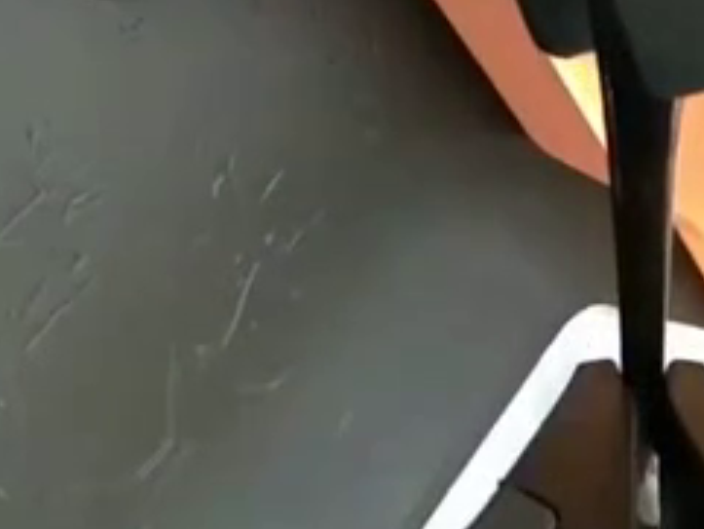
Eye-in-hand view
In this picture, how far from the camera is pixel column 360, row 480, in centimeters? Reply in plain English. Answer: Pixel column 360, row 480 lies at roughly 28.1 cm from the camera.
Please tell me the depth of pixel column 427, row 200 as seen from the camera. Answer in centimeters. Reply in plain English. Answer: Pixel column 427, row 200 appears at a camera distance of 26.6 cm.
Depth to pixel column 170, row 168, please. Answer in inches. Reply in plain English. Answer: The distance between the lens and pixel column 170, row 168 is 8.6 in.
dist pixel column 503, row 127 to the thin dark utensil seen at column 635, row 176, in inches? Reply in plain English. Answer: distance from pixel column 503, row 127 to the thin dark utensil seen at column 635, row 176 is roughly 8.0 in
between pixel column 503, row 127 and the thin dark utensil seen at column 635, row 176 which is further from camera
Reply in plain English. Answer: Comparing the thin dark utensil seen at column 635, row 176 and pixel column 503, row 127, the more distant object is pixel column 503, row 127.
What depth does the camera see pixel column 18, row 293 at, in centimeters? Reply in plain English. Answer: The range from the camera to pixel column 18, row 293 is 20.7 cm.
